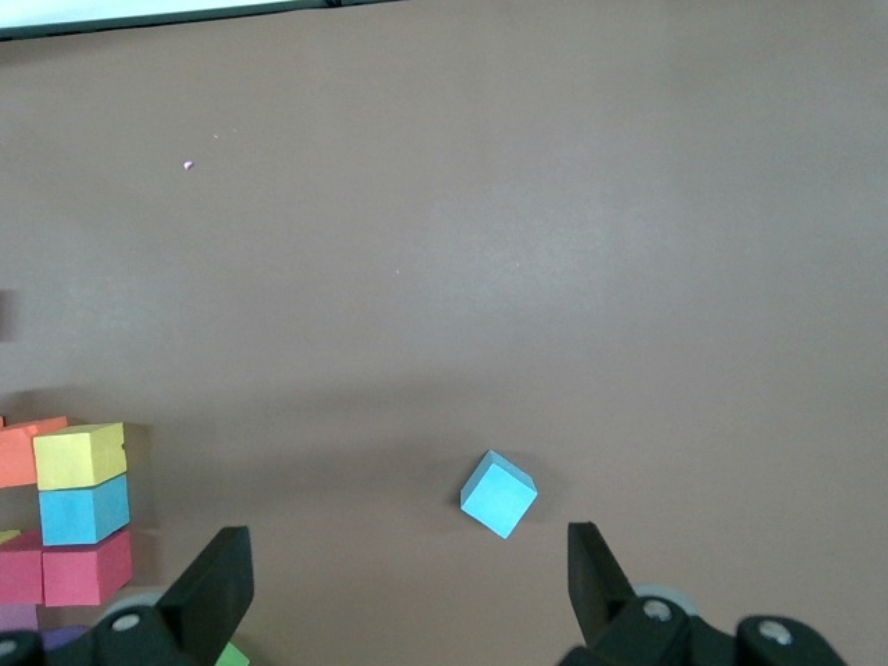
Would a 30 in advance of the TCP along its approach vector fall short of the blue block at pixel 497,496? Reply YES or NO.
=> NO
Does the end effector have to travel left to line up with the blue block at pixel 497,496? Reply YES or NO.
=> NO
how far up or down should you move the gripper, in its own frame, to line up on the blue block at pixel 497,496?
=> down by 6.1 in
